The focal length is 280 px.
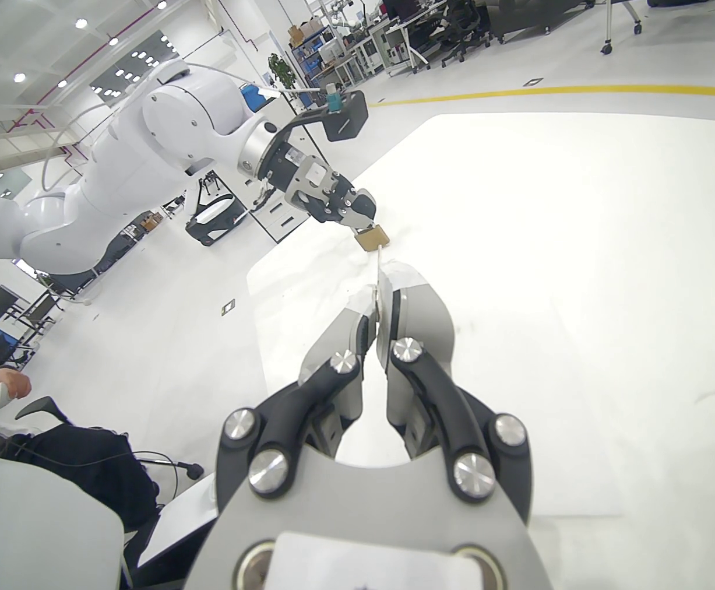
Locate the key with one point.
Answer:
(380, 268)

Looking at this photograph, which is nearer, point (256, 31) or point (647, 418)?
point (647, 418)

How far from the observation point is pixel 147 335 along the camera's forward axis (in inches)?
112.22

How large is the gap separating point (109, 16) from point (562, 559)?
7722 millimetres

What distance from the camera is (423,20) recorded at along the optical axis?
392.2 centimetres

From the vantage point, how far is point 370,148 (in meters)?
3.006

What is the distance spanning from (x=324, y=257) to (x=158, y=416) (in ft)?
7.225

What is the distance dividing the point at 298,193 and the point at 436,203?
215 mm

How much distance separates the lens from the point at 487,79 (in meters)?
2.639

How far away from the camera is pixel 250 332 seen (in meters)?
2.055

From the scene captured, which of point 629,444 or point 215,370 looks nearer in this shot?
point 629,444

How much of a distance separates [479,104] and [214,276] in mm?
3141

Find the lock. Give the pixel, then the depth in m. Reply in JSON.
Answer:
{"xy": [371, 238], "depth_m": 0.414}

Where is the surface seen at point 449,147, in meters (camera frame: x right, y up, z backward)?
(0.180, 0.285, -0.514)

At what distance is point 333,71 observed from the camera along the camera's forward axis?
5.263 m

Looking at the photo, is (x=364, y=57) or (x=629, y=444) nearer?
(x=629, y=444)

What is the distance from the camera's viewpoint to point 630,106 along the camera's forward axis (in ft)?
4.414

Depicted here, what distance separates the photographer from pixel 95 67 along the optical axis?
441.5 centimetres

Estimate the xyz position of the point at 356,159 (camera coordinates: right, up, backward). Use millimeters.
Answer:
(2, 1520, -3015)
